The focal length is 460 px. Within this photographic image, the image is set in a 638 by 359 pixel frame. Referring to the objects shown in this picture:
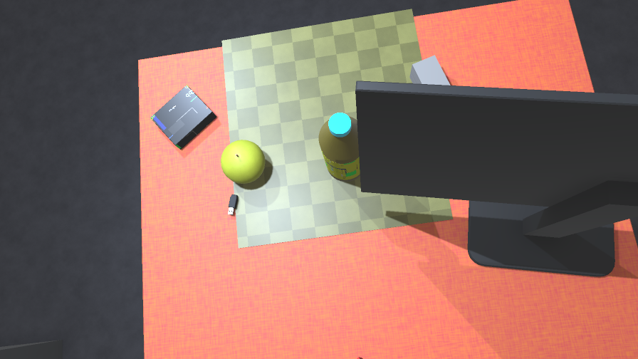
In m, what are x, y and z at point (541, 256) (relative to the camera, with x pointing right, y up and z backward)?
(0.348, -0.120, -0.723)

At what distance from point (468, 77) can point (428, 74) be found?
92 mm

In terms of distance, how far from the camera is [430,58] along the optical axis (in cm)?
77.6

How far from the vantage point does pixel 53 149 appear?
180.3cm

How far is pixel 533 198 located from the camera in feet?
1.958

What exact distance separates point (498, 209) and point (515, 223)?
0.114ft

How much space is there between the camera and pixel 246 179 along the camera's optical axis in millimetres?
760

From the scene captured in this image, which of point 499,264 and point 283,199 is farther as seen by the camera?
point 283,199

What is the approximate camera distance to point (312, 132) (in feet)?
2.681

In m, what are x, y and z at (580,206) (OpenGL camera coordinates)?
(0.303, -0.031, -0.536)

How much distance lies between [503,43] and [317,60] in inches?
13.09

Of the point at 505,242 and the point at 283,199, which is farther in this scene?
the point at 283,199

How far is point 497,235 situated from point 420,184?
0.768 ft

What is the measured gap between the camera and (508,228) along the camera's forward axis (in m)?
0.737

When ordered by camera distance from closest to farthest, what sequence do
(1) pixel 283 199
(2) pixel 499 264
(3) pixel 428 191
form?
(3) pixel 428 191, (2) pixel 499 264, (1) pixel 283 199

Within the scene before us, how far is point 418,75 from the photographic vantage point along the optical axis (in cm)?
77.1

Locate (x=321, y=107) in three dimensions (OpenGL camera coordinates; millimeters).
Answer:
(4, 128, -826)

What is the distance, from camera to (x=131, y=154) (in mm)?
1766

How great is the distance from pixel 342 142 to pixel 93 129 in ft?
4.898

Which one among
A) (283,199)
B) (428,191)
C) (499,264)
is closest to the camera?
(428,191)

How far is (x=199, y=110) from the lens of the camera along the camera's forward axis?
2.696ft

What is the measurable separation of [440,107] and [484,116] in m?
0.037
